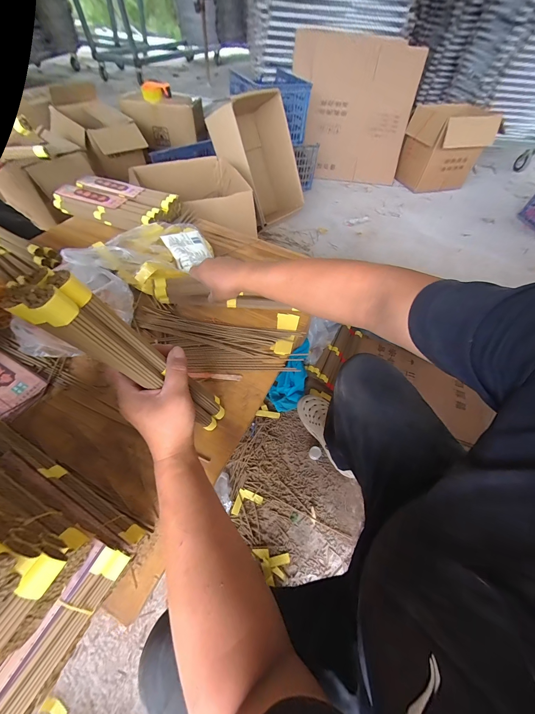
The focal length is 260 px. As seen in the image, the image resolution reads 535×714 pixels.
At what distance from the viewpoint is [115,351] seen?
0.241m

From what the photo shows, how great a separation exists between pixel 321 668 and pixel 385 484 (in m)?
0.231

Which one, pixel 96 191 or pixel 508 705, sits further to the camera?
pixel 96 191

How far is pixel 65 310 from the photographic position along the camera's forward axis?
0.618 ft

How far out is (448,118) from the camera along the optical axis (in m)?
1.578

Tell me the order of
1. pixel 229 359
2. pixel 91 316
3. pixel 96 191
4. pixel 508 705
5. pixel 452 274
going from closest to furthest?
pixel 508 705 < pixel 91 316 < pixel 229 359 < pixel 96 191 < pixel 452 274

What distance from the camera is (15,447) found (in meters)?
0.350

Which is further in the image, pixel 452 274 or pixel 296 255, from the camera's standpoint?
pixel 452 274

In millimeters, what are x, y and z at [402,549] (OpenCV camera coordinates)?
(144, 204, 277)

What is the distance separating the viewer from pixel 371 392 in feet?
1.395

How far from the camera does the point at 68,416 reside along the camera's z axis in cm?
43.9

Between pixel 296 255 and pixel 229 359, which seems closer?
pixel 229 359

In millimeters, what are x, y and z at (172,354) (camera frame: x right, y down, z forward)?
(-113, -3, 310)

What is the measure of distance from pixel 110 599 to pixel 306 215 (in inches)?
68.91

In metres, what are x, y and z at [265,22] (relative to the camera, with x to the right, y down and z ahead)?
(-0.013, -2.360, 1.838)

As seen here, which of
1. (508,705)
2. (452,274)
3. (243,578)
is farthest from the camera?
(452,274)

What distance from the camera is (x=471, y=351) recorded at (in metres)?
0.242

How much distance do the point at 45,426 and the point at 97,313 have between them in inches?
13.20

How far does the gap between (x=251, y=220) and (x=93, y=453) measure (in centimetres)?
97.6

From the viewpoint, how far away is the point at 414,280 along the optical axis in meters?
0.311

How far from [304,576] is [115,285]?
2.724 ft

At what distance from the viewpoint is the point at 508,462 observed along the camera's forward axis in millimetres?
212

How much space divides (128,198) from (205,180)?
0.609 m
